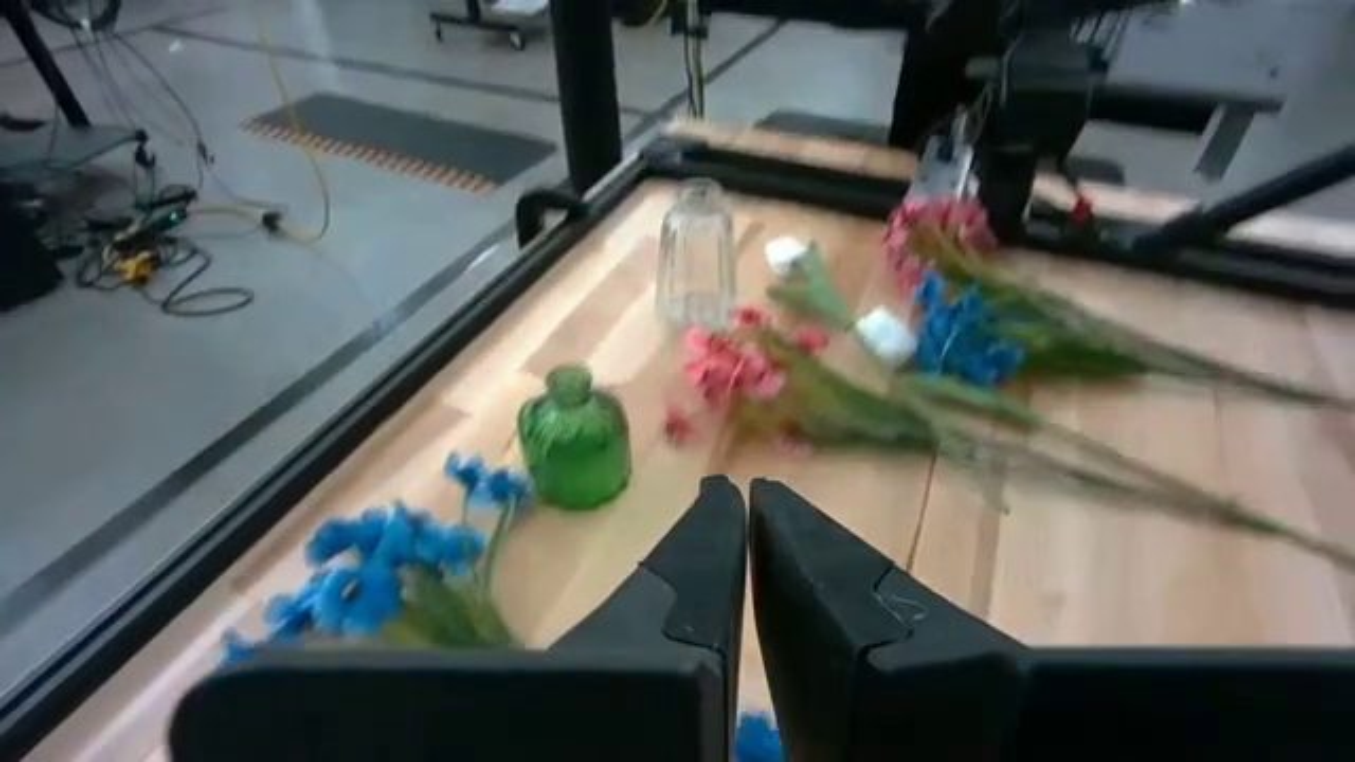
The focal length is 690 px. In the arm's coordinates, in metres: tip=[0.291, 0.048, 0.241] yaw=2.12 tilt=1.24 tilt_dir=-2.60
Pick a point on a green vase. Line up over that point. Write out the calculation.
Green vase: at (572, 422)
Going straight down, the gripper lands: below the picture
Offset right in the picture ≈ -0.071 m
Offset up in the picture ≈ 0.224 m
Picture right, in the arm's axes = (cos(yaw), sin(yaw)) = (cos(2.12), sin(2.12)) = (-0.522, 0.853)
Picture up, in the arm's axes = (-sin(yaw), cos(yaw)) = (-0.853, -0.522)
Move = offset right × picture right + offset up × picture up = -0.071 × (-0.522, 0.853) + 0.224 × (-0.853, -0.522) = (-0.154, -0.177) m
New position = tip + move = (0.291, 0.048) + (-0.154, -0.177) = (0.137, -0.129) m
Length of the move = √((-0.154)² + (-0.177)²) = 0.235 m
Lined up already (within 0.02 m)? 0.235 ≥ 0.02, so no
